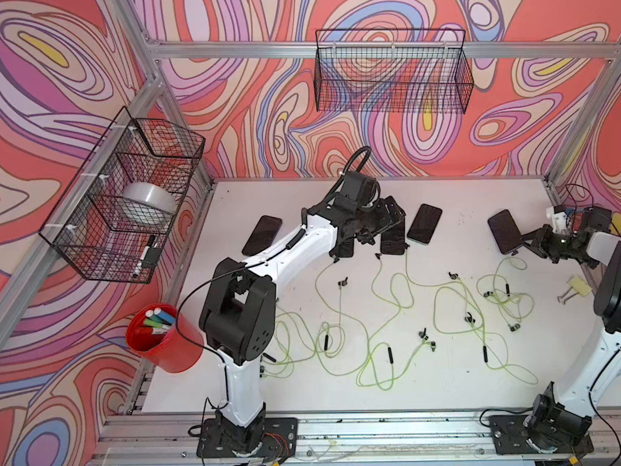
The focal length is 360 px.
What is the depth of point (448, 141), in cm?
116.1
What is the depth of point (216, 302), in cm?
50.8
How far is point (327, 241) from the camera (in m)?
0.626
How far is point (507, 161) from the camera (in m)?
1.229
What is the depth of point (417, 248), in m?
1.062
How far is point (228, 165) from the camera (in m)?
1.224
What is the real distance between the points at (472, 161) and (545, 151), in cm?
23.8
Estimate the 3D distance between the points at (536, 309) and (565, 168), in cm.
52.7
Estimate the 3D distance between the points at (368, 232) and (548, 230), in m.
0.472
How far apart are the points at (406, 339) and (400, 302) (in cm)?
9.7
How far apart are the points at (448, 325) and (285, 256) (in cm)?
53.3
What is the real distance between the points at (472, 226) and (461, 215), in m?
0.046
